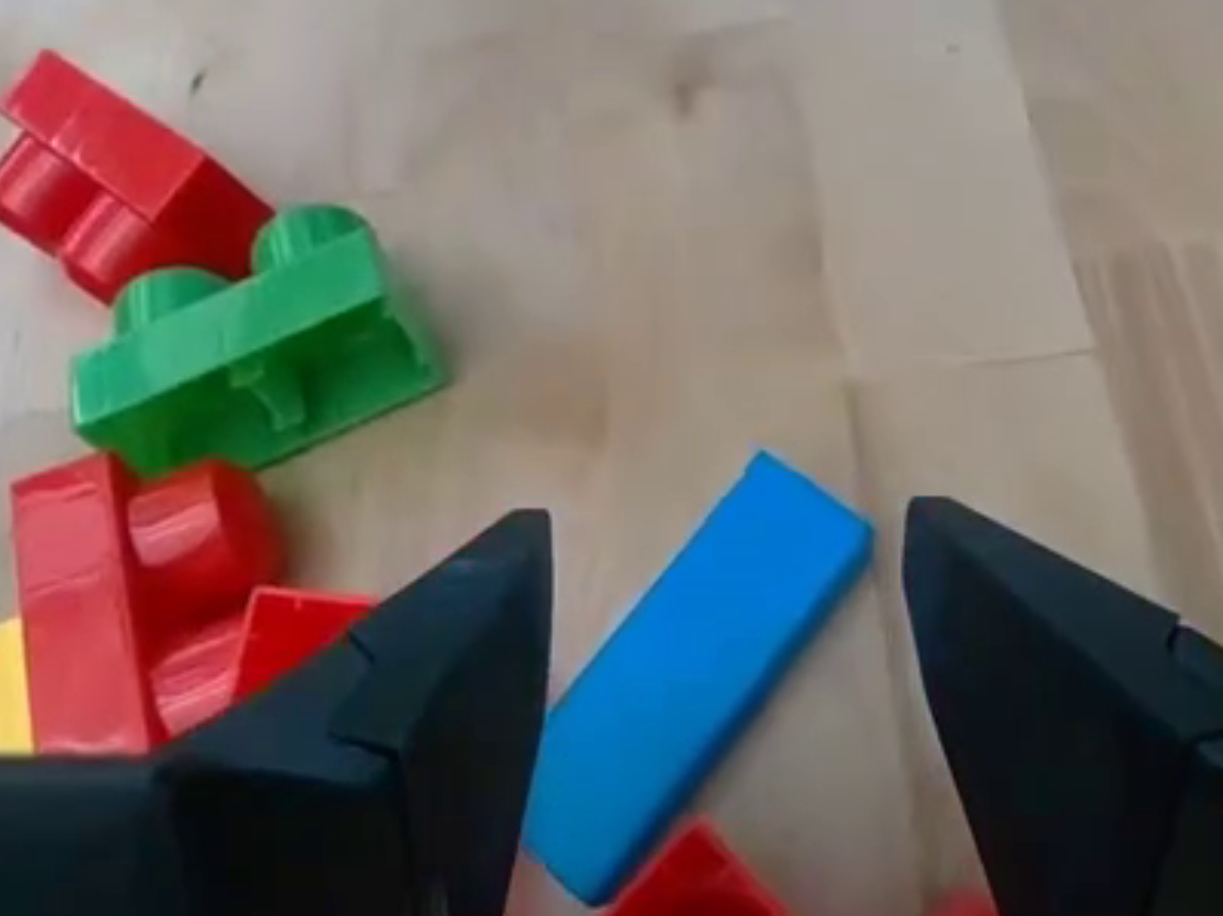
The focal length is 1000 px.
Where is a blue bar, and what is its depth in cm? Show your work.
Position in the image: (694, 660)
Edges: (541, 860), (828, 493)
Size in pixels = √((828 − 541)² + (860 − 493)²) = 466 px
Real size ≈ 7.4 cm
Distance = focal length × real size ÷ size in pixels = 1000 × 7.4 ÷ 466 = 15.9 cm
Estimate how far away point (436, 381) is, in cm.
20.3
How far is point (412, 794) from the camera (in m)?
0.062
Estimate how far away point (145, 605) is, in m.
0.168
